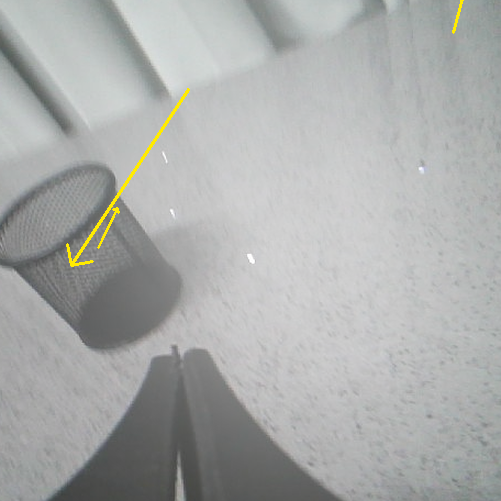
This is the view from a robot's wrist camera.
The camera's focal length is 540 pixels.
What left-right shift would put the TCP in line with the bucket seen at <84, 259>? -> left 0.05 metres
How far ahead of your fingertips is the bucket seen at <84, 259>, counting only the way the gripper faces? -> approx. 0.19 metres
